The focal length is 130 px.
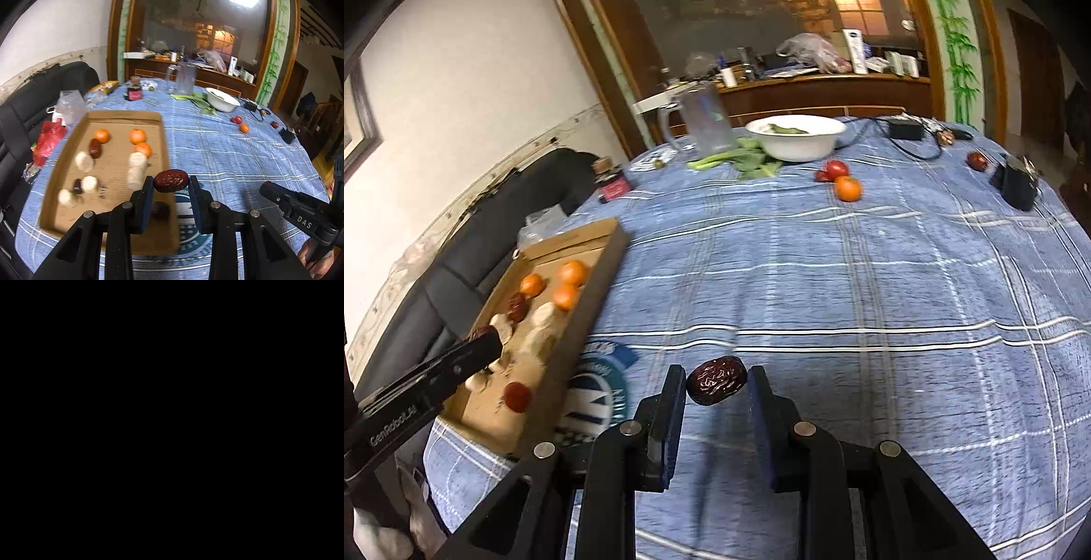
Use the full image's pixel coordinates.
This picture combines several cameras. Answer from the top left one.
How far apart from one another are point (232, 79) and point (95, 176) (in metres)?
1.083

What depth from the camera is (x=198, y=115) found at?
1.394 ft

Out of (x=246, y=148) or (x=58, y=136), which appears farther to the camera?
(x=58, y=136)

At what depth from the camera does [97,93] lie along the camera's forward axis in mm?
851

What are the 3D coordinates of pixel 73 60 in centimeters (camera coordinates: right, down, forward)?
(-94.6, -82.0, 81.2)

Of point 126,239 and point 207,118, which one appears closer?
point 126,239

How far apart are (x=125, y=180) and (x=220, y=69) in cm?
104.0

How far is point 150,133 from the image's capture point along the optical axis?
0.326m

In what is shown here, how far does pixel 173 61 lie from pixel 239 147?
0.925 m

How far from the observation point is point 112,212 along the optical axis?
2.66 inches

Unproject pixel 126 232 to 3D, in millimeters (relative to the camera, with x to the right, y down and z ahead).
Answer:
(-24, 46, 56)

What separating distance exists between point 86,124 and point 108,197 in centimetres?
21.6

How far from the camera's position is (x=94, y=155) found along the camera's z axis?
0.223 meters

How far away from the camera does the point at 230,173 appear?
10.07 inches

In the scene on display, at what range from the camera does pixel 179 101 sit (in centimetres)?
49.3

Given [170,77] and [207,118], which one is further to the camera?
[170,77]

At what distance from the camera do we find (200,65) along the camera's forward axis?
35.63 inches
